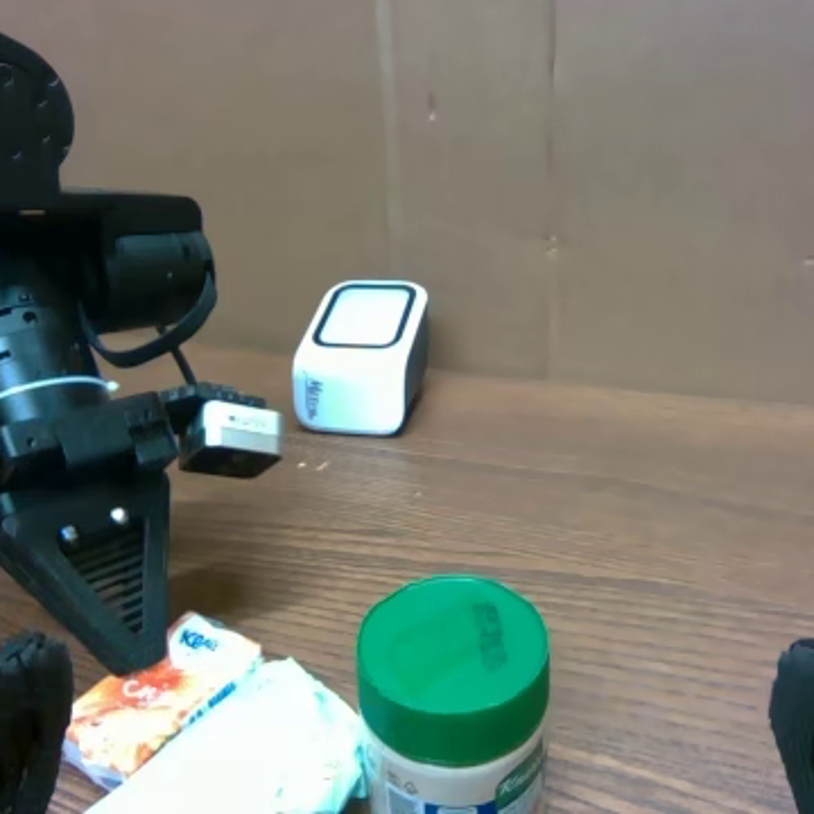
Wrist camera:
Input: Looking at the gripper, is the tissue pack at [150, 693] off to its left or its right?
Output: Should be left.
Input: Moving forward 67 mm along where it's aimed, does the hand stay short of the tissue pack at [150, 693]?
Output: yes
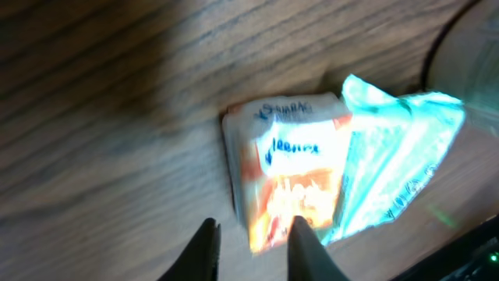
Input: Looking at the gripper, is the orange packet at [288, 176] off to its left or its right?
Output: Should be right.
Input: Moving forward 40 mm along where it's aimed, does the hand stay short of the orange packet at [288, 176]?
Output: no
